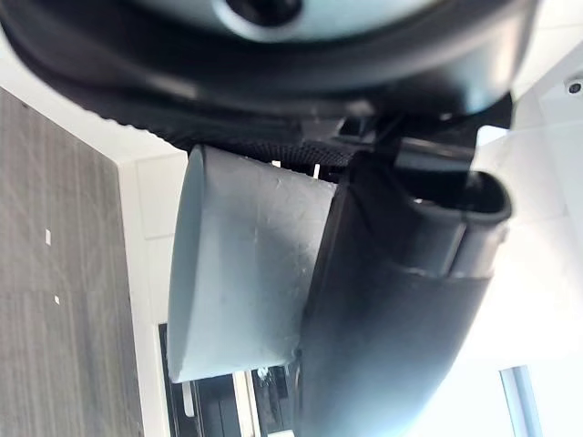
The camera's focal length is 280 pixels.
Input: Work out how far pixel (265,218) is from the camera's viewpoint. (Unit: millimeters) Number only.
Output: 89
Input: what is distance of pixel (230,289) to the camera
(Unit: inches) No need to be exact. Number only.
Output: 3
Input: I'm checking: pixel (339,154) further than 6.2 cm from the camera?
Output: yep
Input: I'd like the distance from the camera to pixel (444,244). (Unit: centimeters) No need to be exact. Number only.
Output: 5
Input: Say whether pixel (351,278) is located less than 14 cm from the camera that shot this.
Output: yep
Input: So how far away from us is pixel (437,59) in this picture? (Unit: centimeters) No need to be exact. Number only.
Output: 5
